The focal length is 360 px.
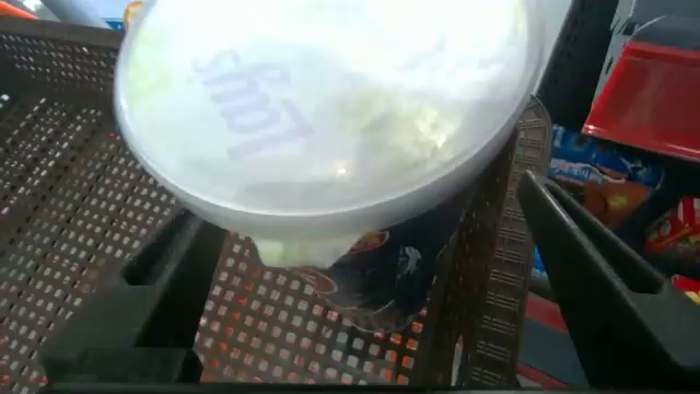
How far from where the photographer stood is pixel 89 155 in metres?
0.346

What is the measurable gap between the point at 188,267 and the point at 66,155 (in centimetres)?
35.9

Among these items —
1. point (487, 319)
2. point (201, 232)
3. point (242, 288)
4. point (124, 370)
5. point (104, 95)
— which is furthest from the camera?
point (104, 95)

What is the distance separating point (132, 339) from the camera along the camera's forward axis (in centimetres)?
6.6

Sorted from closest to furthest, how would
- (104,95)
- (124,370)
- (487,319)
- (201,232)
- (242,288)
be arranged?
(124,370)
(201,232)
(487,319)
(242,288)
(104,95)

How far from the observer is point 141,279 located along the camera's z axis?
8.3 cm

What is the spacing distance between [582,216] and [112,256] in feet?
1.120

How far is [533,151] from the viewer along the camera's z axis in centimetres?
19.7

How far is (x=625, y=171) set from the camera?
0.463m

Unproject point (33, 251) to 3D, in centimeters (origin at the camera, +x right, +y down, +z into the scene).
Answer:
(-28.5, 4.6, 32.3)

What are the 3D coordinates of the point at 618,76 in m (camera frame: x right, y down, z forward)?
(0.122, -0.056, 0.163)

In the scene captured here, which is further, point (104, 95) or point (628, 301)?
point (104, 95)

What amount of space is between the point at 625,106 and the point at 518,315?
0.360 feet

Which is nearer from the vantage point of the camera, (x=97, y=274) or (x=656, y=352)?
(x=656, y=352)

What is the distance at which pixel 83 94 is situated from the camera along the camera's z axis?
1.160 ft

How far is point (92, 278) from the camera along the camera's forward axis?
30.4 cm

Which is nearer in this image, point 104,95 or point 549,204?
point 549,204

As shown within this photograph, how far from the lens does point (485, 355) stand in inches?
6.58

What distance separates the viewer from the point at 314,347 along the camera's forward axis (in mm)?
254

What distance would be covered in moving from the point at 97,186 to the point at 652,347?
0.394m

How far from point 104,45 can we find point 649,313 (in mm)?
379

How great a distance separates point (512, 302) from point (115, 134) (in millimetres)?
374

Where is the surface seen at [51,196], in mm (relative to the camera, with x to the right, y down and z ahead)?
(-281, -4, 339)
